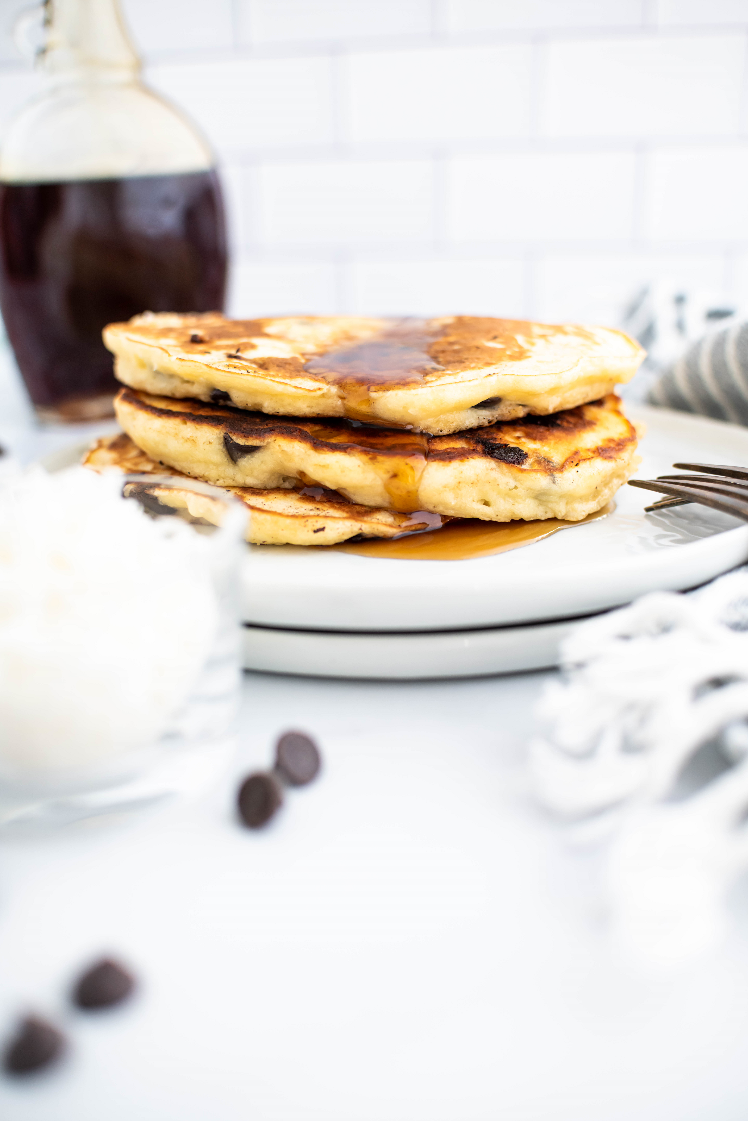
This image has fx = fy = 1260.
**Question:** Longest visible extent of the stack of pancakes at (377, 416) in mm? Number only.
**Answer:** 108

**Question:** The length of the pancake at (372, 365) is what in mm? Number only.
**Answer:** 112

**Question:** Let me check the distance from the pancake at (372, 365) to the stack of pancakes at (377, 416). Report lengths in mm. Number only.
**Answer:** 19

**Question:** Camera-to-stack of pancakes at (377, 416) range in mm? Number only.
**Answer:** 255

